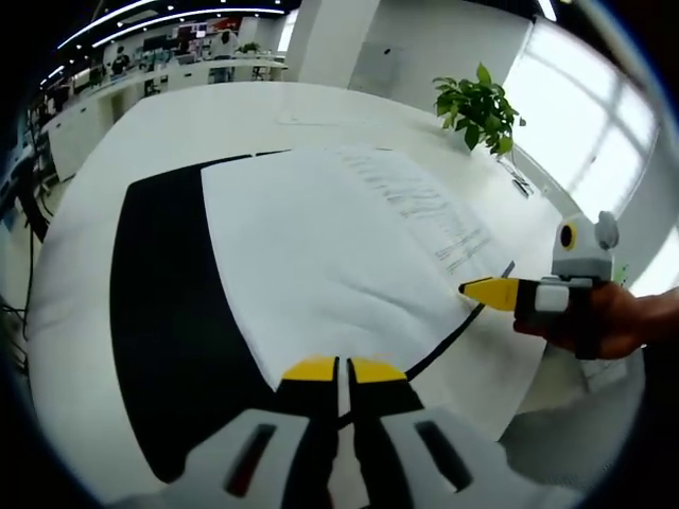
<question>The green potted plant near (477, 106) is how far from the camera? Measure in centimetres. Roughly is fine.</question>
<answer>Approximately 58 cm.</answer>
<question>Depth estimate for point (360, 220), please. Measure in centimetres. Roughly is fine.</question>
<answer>Approximately 23 cm.</answer>
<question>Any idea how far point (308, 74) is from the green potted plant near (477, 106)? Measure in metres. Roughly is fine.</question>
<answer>Approximately 2.35 m.</answer>
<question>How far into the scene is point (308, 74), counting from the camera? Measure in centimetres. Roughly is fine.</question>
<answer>Approximately 202 cm.</answer>
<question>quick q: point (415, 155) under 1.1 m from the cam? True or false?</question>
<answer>True.</answer>
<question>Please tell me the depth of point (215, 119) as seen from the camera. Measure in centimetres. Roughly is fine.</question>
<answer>Approximately 34 cm.</answer>
